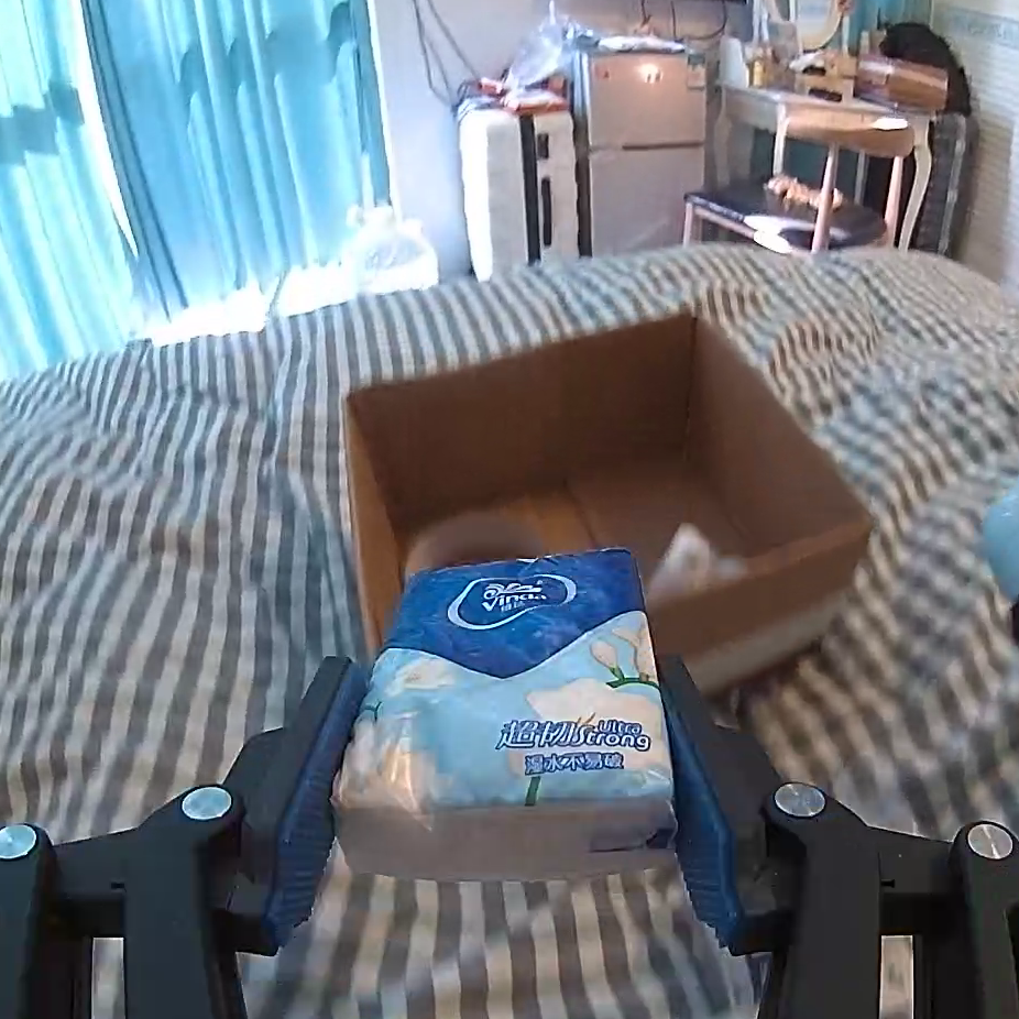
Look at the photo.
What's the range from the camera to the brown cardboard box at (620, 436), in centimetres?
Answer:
42.5 cm
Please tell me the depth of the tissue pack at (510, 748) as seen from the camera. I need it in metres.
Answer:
0.092 m
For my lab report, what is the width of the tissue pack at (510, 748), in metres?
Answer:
0.048 m
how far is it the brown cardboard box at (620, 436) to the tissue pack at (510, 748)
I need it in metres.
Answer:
0.350 m
